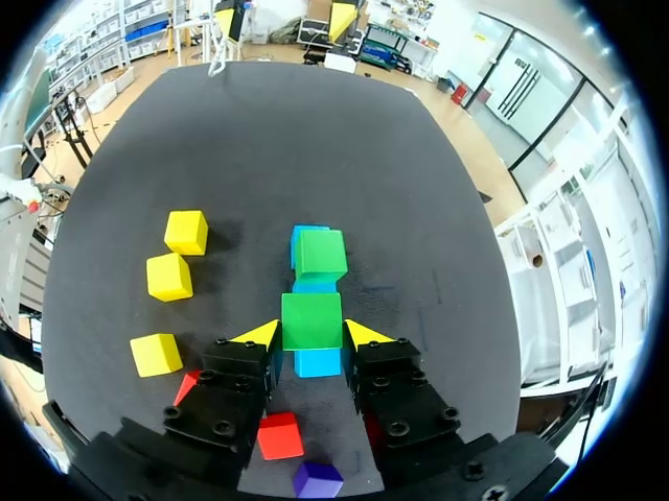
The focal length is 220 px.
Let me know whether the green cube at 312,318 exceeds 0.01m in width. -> yes
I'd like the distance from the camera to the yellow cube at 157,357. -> In this image, the depth of the yellow cube at 157,357 is roughly 10.9cm.
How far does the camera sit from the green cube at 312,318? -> In camera coordinates, the green cube at 312,318 has a depth of 10.3cm.
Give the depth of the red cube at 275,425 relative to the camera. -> The depth of the red cube at 275,425 is 11.3cm.
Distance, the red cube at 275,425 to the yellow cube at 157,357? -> Measured in 3D, the distance from the red cube at 275,425 to the yellow cube at 157,357 is 9.6cm.
